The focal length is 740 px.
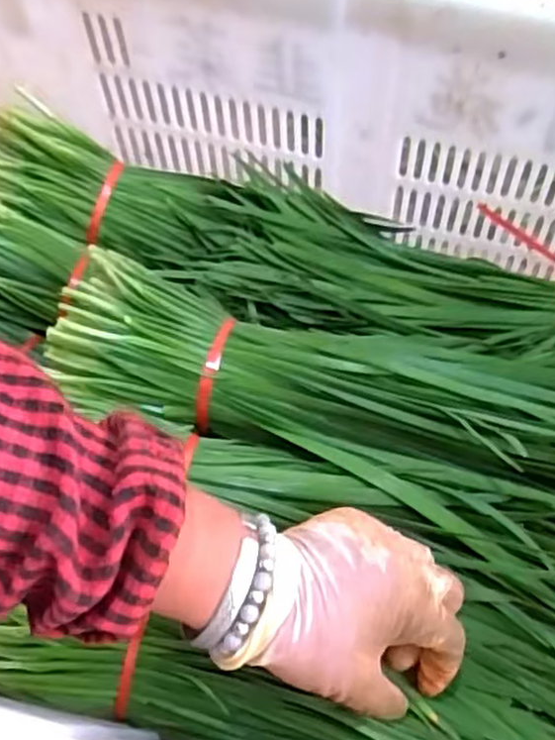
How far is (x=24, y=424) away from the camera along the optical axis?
292 millimetres

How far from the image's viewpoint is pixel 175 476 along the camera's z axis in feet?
0.969

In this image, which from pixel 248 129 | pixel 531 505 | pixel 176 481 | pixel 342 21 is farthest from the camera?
pixel 248 129

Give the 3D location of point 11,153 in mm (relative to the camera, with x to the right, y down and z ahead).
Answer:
(-201, -162, 606)

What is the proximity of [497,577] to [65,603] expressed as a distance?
23.2 cm

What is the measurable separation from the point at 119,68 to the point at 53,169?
9.1 centimetres

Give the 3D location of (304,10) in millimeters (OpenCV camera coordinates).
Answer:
(19, -228, 505)

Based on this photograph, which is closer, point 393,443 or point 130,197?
point 393,443

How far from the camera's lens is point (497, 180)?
56.6cm

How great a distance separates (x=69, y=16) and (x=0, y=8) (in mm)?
50

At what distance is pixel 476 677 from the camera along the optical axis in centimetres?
39.9

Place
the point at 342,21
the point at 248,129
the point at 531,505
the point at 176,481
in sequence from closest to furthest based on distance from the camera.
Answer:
1. the point at 176,481
2. the point at 531,505
3. the point at 342,21
4. the point at 248,129

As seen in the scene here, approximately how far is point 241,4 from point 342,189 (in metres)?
0.158

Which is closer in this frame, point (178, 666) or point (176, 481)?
point (176, 481)

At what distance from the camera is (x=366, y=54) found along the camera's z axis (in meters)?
0.516

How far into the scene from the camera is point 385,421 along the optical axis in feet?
1.466

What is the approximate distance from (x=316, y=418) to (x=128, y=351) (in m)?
0.124

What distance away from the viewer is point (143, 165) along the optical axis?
0.663m

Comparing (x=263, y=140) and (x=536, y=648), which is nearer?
(x=536, y=648)

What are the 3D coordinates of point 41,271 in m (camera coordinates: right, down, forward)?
(-0.170, -0.068, 0.564)

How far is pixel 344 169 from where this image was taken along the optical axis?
60.6 centimetres

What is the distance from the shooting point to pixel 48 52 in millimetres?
595

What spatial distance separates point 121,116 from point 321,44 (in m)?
0.193
